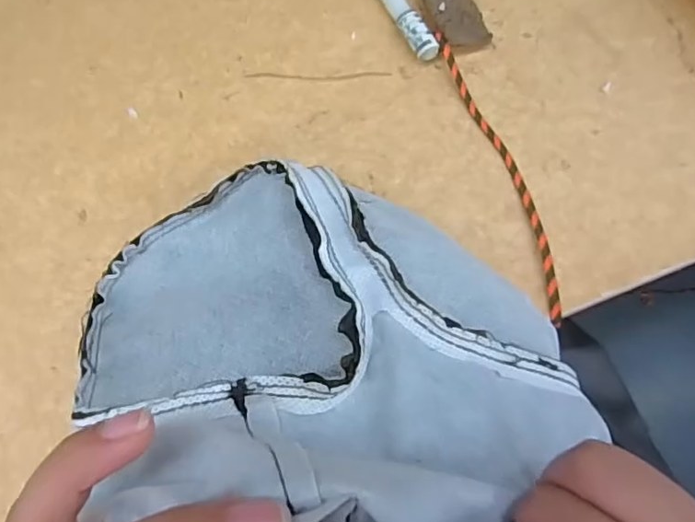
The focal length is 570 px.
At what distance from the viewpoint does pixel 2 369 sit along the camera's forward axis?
277mm

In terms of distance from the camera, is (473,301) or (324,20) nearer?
(473,301)

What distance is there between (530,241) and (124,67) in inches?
9.44

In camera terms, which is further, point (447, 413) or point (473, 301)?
point (473, 301)

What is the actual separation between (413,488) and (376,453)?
0.090 ft

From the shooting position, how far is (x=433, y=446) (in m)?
0.173

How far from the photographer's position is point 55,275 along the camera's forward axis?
0.937ft

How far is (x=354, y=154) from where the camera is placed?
302 mm

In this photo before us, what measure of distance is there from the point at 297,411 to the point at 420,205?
0.508 ft

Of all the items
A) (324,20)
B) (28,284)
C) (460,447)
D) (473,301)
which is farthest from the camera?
(324,20)

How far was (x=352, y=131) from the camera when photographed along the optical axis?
30.5 cm

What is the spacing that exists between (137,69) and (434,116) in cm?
16.8

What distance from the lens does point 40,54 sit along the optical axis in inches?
11.95

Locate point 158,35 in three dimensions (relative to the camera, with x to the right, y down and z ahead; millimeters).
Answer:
(-109, -131, 310)

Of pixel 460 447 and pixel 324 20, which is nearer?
pixel 460 447

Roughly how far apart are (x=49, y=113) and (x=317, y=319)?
21.0cm

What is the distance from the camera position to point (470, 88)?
0.312m

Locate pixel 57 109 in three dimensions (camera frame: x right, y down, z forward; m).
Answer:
(-0.161, -0.085, 0.301)

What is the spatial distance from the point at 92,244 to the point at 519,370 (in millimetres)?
213

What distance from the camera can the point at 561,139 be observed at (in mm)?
308

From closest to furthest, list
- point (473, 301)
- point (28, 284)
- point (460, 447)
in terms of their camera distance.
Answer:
point (460, 447)
point (473, 301)
point (28, 284)

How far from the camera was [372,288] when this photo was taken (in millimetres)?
198

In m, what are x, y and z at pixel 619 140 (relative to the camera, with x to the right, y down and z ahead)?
(0.143, -0.066, 0.308)
